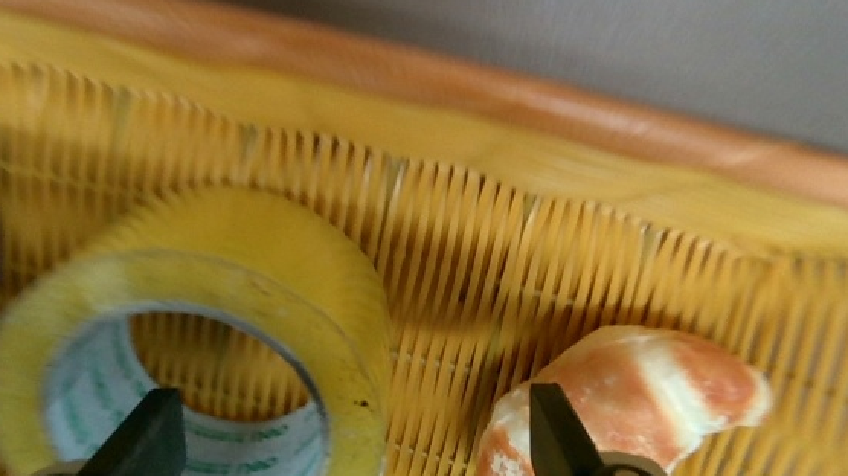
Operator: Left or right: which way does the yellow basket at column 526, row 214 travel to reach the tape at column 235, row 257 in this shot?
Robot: Left.
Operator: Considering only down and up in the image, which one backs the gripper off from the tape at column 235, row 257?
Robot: Down.
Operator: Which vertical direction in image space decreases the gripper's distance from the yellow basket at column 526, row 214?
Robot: Up.
